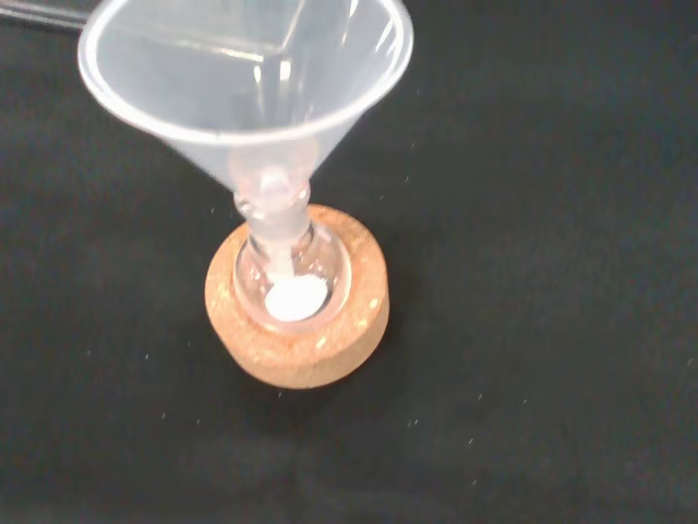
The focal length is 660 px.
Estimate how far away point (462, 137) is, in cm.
35.5
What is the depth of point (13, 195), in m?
0.36
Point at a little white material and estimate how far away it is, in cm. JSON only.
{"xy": [295, 297], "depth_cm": 27.2}
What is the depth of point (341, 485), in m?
0.27
